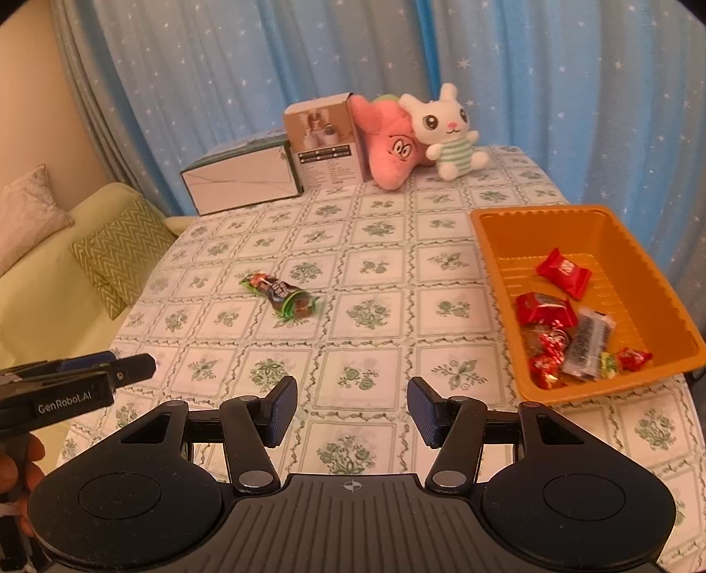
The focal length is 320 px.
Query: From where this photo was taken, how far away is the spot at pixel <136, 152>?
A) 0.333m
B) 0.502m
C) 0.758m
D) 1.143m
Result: D
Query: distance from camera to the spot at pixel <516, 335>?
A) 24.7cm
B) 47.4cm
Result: A
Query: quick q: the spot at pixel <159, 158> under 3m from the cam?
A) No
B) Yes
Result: B
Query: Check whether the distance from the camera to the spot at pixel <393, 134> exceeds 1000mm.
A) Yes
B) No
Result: B
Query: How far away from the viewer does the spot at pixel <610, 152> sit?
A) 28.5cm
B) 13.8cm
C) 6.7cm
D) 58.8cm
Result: D
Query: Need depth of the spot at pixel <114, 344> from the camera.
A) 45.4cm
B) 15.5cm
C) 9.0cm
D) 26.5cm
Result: A
